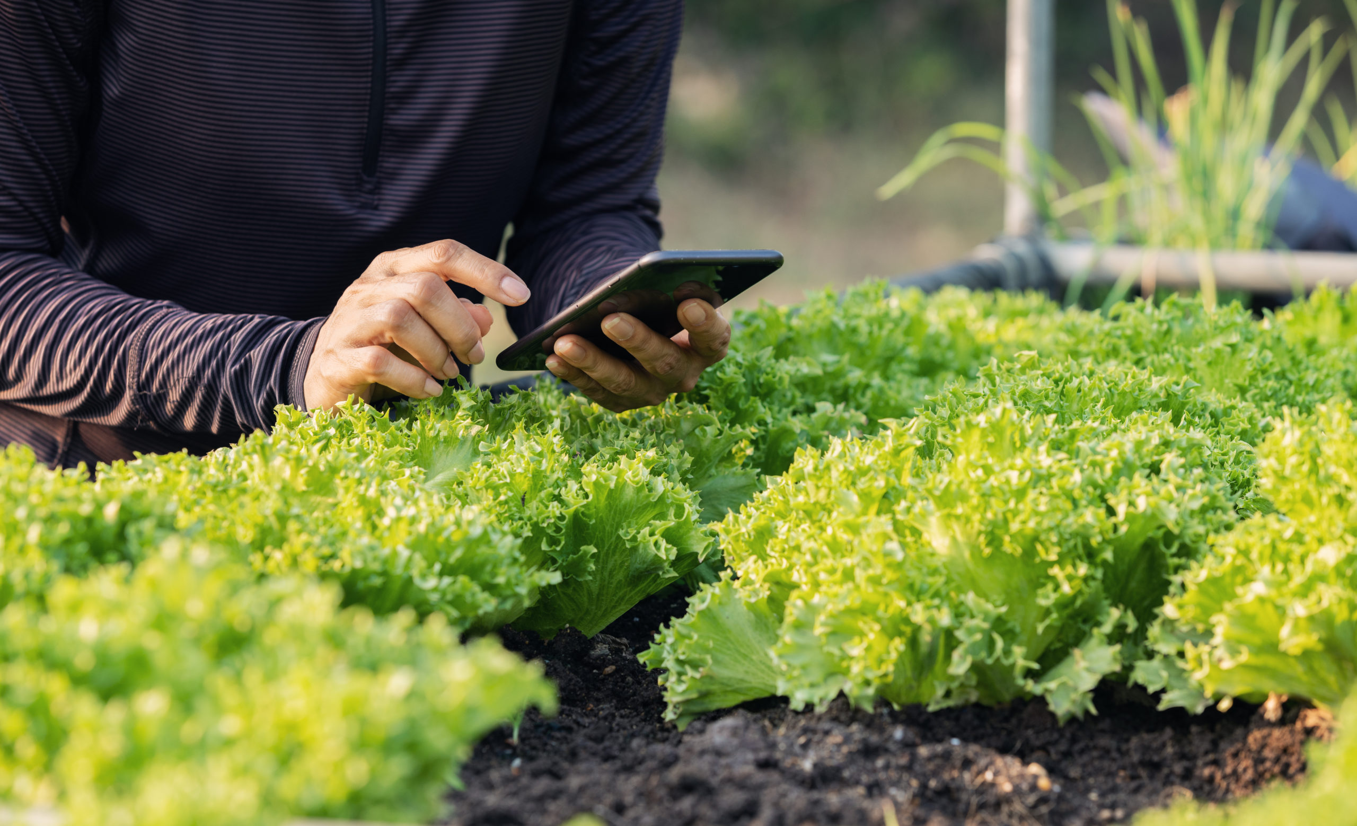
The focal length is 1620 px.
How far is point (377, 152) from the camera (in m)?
1.036
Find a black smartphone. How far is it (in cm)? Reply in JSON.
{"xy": [645, 299], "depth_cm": 85.1}
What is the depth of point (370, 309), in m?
0.827
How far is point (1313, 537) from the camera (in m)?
0.692
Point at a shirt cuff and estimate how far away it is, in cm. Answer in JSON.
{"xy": [303, 363], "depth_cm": 86.6}
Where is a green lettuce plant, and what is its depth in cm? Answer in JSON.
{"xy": [968, 551], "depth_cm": 73.1}
